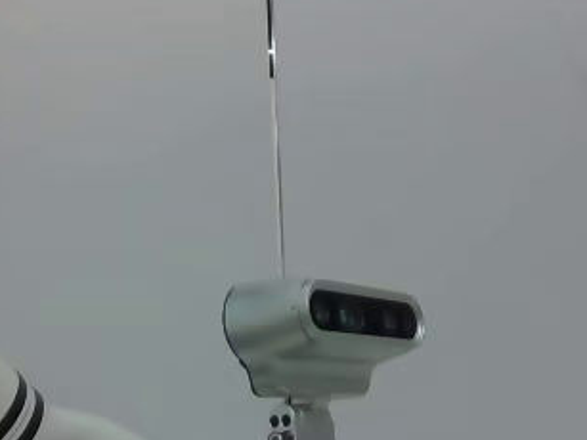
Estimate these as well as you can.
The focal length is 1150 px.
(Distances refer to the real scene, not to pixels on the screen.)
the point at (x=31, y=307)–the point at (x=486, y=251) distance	326 millimetres
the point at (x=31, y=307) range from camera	798 millimetres
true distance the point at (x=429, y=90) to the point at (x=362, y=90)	49 millimetres
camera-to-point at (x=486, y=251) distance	840 millimetres
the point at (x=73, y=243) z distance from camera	807 millimetres
